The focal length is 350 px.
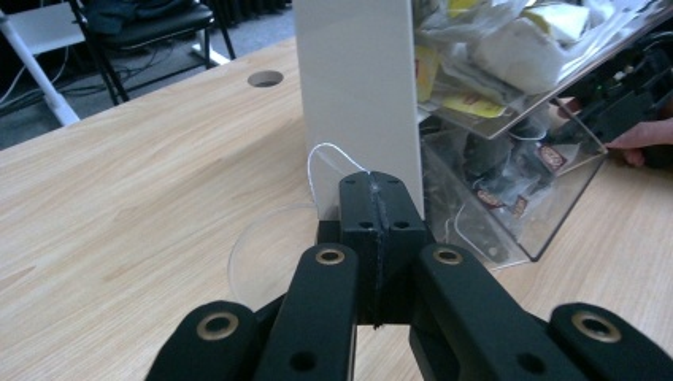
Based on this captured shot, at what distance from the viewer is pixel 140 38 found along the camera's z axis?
106.0cm

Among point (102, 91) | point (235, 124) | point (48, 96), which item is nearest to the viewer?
point (235, 124)

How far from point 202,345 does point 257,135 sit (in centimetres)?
34.8

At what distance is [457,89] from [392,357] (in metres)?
0.166

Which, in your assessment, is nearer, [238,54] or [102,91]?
[102,91]

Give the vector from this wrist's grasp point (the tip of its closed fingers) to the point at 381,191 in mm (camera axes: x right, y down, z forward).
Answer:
(4, -7, -9)

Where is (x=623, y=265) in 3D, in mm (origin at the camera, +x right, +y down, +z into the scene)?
(221, 58, 264)

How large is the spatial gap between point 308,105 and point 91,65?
6.353ft

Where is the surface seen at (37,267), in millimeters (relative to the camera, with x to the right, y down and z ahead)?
(-235, 60, 268)

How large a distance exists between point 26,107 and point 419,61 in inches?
76.99

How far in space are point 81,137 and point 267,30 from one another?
74.25 inches

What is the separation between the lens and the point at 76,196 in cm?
32.2

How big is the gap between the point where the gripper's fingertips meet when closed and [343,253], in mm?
40

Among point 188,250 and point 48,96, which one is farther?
point 48,96

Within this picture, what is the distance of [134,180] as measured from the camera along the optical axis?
1.101ft

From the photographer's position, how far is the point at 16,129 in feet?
4.586

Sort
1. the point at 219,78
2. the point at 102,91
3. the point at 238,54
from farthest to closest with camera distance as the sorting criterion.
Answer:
the point at 238,54
the point at 102,91
the point at 219,78

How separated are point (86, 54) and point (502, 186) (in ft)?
6.674

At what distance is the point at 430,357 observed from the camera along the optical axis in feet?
0.237

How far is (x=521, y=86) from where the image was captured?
162mm

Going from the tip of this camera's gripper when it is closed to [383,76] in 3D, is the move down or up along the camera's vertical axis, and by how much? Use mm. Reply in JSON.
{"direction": "up", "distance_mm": 66}

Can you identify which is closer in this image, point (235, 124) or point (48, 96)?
point (235, 124)

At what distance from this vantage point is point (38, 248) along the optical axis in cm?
28.1

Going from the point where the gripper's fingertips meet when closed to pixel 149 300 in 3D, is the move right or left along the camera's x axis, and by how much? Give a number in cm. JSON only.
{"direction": "left", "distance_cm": 14.5}

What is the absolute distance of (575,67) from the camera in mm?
145

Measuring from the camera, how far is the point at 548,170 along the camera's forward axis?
0.757 ft

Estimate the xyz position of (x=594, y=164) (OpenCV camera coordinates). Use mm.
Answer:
(177, -18, 234)
